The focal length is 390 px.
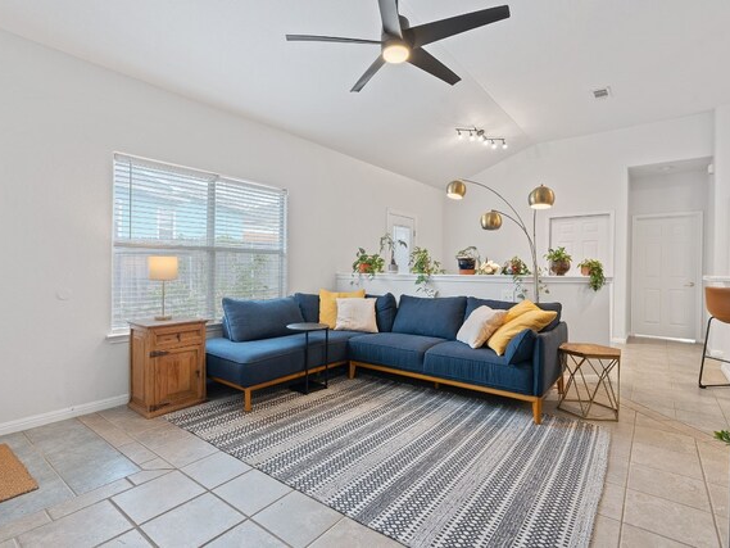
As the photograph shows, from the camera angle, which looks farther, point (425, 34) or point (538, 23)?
point (538, 23)

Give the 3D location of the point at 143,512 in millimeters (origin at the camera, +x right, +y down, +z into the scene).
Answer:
(-1056, 1136, 1868)

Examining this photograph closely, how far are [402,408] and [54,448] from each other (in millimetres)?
2404

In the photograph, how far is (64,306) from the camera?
302 cm

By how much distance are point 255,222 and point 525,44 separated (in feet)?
10.8

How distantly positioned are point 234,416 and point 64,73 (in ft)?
9.57

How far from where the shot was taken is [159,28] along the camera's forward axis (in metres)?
2.87

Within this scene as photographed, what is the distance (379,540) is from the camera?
167 cm

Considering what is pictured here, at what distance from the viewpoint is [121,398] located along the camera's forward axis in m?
3.30

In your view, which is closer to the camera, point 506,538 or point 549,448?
point 506,538

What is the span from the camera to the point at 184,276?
3.76 meters

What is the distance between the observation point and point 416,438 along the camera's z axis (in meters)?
2.67

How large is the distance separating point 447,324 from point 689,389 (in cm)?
239

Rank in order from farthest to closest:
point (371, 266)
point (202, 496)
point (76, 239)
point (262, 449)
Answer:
point (371, 266), point (76, 239), point (262, 449), point (202, 496)

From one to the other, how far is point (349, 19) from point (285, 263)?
262 centimetres

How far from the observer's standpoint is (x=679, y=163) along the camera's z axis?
5.60 metres

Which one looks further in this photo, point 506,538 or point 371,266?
point 371,266

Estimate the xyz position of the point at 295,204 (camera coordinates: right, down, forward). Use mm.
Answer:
(-856, -858, 4821)

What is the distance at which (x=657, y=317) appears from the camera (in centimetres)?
638

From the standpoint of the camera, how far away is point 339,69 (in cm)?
375

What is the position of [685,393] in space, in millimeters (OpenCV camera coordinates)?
(3004, 1117, 3580)

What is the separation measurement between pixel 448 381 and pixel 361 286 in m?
2.09

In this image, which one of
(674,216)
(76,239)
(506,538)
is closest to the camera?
(506,538)
